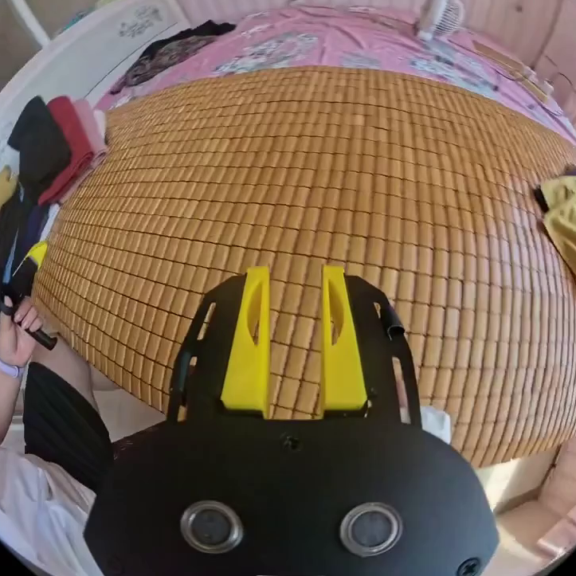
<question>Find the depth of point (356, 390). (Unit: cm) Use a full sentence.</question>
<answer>Looking through the camera, point (356, 390) is about 6.2 centimeters away.</answer>
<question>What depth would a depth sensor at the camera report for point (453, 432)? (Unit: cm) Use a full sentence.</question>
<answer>Looking through the camera, point (453, 432) is about 22.5 centimeters away.</answer>
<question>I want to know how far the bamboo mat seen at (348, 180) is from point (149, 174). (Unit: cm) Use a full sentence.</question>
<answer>Measured point to point, the bamboo mat seen at (348, 180) and point (149, 174) are 43.7 centimeters apart.</answer>
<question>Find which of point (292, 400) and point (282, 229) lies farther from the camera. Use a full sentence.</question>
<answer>Of point (292, 400) and point (282, 229), the more remote from the camera is point (282, 229).</answer>
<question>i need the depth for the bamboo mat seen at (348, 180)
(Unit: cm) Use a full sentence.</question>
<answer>The bamboo mat seen at (348, 180) appears at a camera distance of 32.6 centimeters.</answer>
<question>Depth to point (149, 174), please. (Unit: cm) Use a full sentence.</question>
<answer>The camera is separated from point (149, 174) by 41.5 centimeters.</answer>
